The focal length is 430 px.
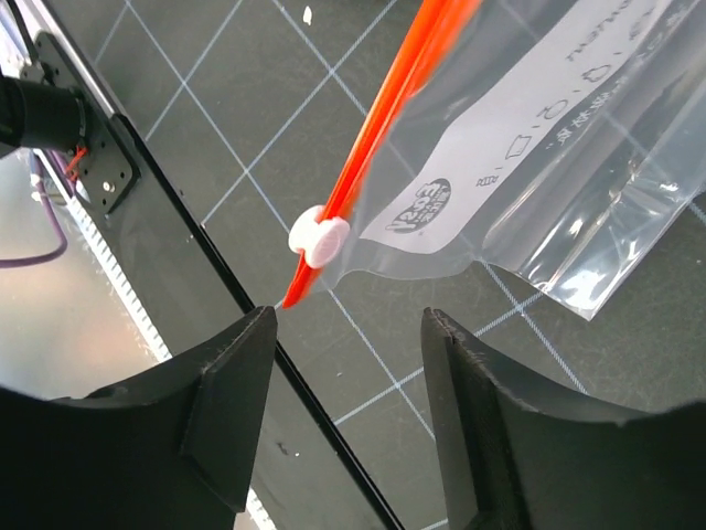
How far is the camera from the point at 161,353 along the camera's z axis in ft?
1.431

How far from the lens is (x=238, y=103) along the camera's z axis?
35.8 centimetres

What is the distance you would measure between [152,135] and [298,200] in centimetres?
17.6

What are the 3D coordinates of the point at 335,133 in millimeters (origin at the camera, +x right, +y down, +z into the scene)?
(-14, -98, 322)

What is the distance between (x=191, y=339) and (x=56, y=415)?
1.304ft

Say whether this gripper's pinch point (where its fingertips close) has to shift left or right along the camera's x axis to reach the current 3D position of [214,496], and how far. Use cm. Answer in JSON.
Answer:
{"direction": "left", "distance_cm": 2.5}

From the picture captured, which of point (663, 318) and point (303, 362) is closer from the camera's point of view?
point (663, 318)

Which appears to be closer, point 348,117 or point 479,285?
point 479,285

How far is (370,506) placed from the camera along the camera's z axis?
0.350 metres

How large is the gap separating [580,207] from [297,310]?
0.222 meters

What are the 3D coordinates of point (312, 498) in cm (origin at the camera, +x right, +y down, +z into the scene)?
(-3.7, 20.4, 37.4)

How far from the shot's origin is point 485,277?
28.7 cm

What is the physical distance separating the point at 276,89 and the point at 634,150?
0.827ft

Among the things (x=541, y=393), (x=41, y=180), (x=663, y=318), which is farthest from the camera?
(x=41, y=180)

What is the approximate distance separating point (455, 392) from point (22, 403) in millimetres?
79

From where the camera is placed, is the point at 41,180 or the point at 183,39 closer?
the point at 183,39

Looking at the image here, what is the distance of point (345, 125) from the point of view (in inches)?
12.49

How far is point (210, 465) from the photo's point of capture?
81 millimetres

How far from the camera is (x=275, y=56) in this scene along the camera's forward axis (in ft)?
1.103

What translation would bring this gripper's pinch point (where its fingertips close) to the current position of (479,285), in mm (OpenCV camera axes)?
(86, -4, 140)

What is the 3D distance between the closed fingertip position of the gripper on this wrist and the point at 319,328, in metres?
0.207

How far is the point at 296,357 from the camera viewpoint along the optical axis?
14.40 inches

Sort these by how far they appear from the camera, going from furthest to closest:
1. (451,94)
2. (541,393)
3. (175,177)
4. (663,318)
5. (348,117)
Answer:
1. (175,177)
2. (348,117)
3. (451,94)
4. (663,318)
5. (541,393)

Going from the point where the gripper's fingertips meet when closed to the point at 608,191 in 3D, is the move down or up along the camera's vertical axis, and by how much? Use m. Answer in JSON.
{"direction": "up", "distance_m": 0.060}

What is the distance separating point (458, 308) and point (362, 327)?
0.252 feet

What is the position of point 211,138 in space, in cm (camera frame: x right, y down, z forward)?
(-12.5, -11.0, 37.6)

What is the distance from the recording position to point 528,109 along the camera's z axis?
10.34 inches
